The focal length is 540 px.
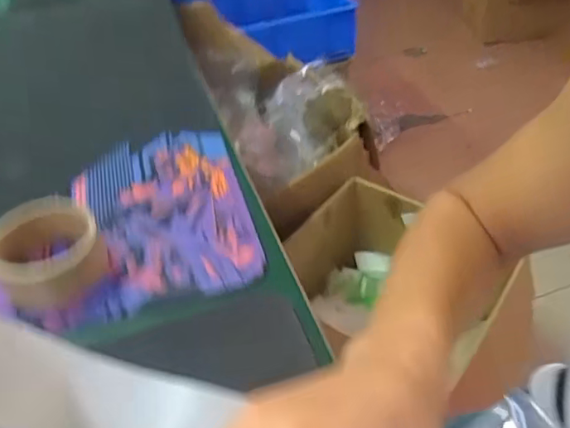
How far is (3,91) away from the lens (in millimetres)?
1118

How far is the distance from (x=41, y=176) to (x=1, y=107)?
18.2 cm

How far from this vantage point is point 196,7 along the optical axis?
1164 mm

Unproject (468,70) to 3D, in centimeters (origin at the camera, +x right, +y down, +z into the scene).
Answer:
(69.0, -53.9, 200.2)

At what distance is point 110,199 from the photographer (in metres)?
0.55

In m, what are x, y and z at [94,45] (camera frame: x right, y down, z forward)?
(-0.397, -0.352, 1.142)

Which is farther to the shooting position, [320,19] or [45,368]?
[320,19]

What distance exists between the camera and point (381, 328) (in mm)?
293

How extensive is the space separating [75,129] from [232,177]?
0.82 metres

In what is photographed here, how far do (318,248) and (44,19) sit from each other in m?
0.68

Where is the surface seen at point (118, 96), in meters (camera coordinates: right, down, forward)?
(-0.380, -0.269, 1.247)

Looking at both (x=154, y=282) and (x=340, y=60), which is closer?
(x=154, y=282)

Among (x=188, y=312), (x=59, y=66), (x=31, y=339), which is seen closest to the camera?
(x=31, y=339)

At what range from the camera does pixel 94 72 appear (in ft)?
3.88

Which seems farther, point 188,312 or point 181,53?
point 181,53

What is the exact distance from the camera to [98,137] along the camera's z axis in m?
1.29

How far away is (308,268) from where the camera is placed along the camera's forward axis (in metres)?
1.06

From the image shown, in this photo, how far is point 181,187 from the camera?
1.851ft

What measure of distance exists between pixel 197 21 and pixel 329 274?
599 millimetres

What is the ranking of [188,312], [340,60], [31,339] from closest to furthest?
1. [31,339]
2. [188,312]
3. [340,60]

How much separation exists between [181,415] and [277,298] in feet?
0.66

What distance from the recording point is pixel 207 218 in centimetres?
52.5

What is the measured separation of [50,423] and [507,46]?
6.924ft
